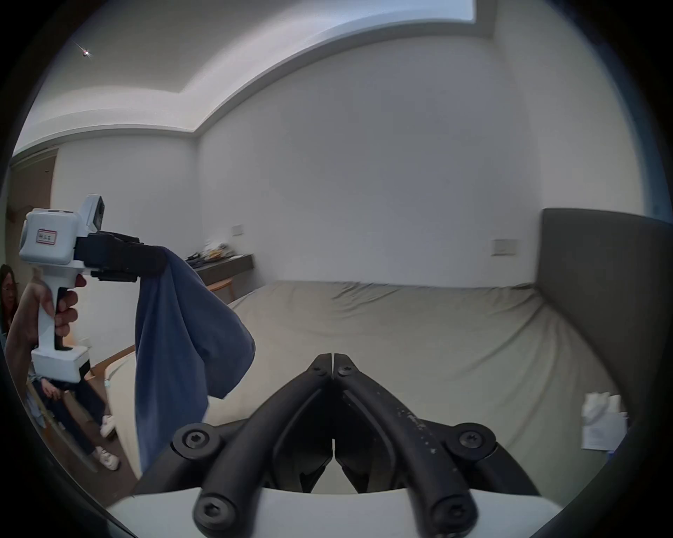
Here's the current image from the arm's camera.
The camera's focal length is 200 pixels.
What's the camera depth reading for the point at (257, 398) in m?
Around 0.49 m

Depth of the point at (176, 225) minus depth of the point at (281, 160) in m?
Around 0.32 m

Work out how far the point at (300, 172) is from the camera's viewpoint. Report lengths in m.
Around 1.39 m

